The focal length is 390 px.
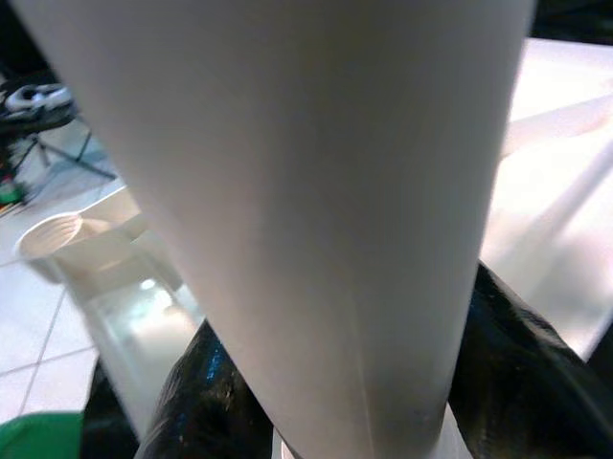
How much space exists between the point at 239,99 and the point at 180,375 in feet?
0.144

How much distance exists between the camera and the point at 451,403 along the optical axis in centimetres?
6.7

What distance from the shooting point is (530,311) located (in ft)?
0.206

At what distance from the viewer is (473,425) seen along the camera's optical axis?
0.063 meters

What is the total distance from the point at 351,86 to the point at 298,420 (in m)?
0.051

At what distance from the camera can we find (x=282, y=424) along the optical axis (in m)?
0.064

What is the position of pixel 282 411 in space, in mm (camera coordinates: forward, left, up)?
(62, 4, -30)

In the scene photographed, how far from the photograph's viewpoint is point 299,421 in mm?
62

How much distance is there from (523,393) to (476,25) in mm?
50

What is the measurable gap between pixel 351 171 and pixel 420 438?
5.0cm

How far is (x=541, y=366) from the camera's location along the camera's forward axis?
56mm

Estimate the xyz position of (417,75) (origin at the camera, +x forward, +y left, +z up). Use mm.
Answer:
(42, -12, 16)

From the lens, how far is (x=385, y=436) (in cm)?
6.3

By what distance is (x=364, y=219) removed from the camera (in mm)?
50

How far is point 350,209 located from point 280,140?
0.041 ft

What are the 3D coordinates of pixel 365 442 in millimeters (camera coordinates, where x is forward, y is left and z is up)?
(63, -9, -35)

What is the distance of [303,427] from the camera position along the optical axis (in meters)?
0.063
